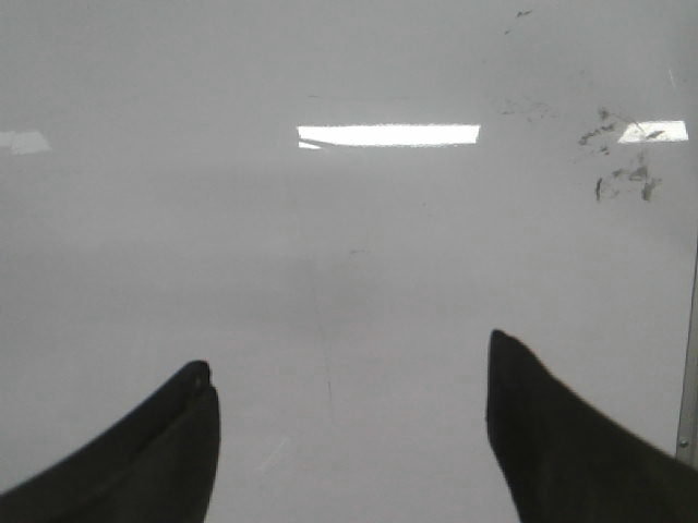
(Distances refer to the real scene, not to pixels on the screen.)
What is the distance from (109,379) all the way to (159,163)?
15.2 centimetres

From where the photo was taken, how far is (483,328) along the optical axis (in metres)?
0.36

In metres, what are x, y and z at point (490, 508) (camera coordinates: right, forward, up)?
(0.105, 0.394, -0.189)

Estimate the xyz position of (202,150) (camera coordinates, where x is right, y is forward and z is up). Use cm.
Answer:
(-9.1, 34.1, 6.2)

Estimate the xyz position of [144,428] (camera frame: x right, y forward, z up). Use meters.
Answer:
(-0.031, 0.085, -0.028)

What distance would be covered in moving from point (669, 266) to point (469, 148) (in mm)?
154

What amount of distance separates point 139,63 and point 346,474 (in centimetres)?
30.8

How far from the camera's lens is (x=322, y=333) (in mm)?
362

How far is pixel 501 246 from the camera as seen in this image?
0.35 metres

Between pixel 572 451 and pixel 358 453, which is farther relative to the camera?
pixel 358 453

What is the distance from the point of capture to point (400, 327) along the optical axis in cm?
36.1

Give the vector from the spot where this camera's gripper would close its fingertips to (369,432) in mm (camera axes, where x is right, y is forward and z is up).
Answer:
(14, 260, -96)

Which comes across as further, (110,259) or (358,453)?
(358,453)

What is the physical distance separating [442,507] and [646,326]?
19.1 cm

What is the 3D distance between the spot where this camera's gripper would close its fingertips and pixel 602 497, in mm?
56

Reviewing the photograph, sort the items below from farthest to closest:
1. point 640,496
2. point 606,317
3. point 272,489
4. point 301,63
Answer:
1. point 272,489
2. point 606,317
3. point 301,63
4. point 640,496

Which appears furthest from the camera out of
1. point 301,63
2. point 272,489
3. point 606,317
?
point 272,489

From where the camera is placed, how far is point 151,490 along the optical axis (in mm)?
81

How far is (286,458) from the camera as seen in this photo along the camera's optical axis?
38.1 cm

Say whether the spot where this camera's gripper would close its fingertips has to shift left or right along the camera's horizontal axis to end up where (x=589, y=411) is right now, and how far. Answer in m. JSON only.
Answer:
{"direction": "right", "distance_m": 0.036}

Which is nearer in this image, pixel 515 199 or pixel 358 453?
pixel 515 199

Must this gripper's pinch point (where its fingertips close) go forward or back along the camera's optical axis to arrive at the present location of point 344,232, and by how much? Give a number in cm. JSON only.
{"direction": "forward", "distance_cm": 23.3}

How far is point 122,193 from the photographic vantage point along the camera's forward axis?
34.6 cm

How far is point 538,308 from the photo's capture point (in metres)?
0.36

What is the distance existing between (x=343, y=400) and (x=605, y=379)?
0.18 m

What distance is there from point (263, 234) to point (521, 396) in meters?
0.27

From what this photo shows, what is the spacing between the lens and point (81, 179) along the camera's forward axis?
345mm
